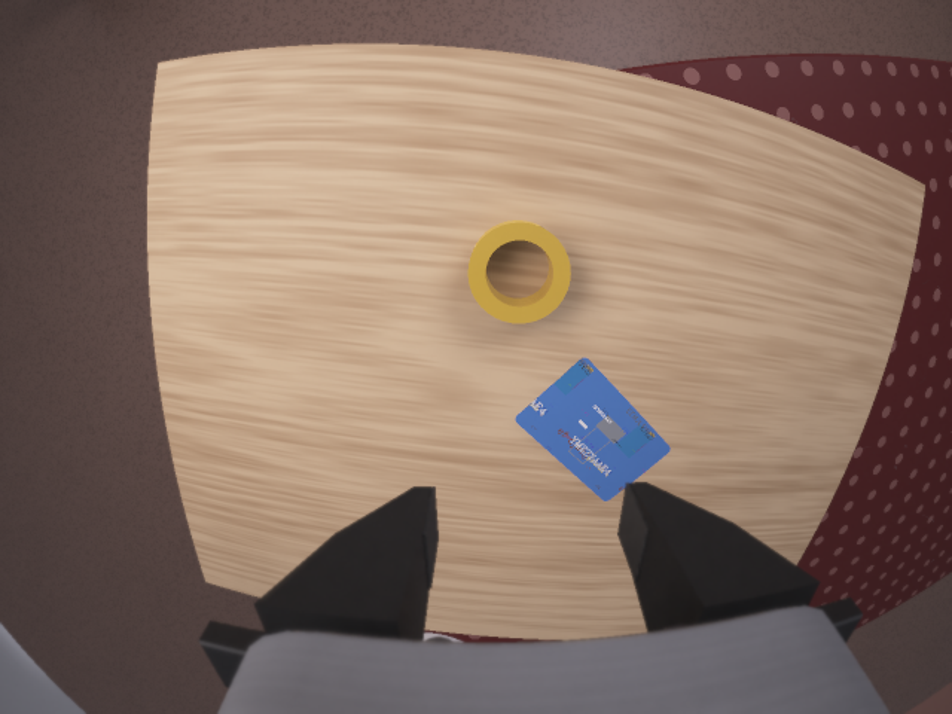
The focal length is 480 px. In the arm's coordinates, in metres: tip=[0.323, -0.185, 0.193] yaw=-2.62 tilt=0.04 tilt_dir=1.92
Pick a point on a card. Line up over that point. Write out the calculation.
Card: pixel (592, 430)
Where the gripper would land: (510, 335)
Offset right in the picture ~ 0.049 m
Offset up in the picture ~ -0.057 m
Picture right, in the arm's axes = (cos(yaw), sin(yaw)) = (cos(-2.62), sin(-2.62)) = (-0.867, -0.498)
Picture up, in the arm's axes = (-sin(yaw), cos(yaw)) = (0.498, -0.867)
Move = offset right * picture right + offset up * picture up = 0.049 * (-0.867, -0.498) + (-0.057) * (0.498, -0.867) = (-0.071, 0.025) m
New position = tip + move = (0.323, -0.185) + (-0.071, 0.025) = (0.252, -0.160) m
Distance to move = sqrt((-0.071)**2 + 0.025**2) = 0.075 m
Lined up before the move (within 0.02 m)? 0.075 >= 0.02, so no
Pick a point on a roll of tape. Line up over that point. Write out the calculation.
Roll of tape: pixel (539, 298)
Where the gripper would land: (510, 335)
Offset right in the picture ~ 0.013 m
Offset up in the picture ~ 0.023 m
Picture right, in the arm's axes = (cos(yaw), sin(yaw)) = (cos(-2.62), sin(-2.62)) = (-0.867, -0.498)
Picture up, in the arm's axes = (-sin(yaw), cos(yaw)) = (0.498, -0.867)
Move = offset right * picture right + offset up * picture up = 0.013 * (-0.867, -0.498) + 0.023 * (0.498, -0.867) = (0.000, -0.026) m
New position = tip + move = (0.323, -0.185) + (0.000, -0.026) = (0.323, -0.211) m
Distance to move = sqrt(0.000**2 + (-0.026)**2) = 0.026 m
Lined up before the move (within 0.02 m)? 0.026 >= 0.02, so no
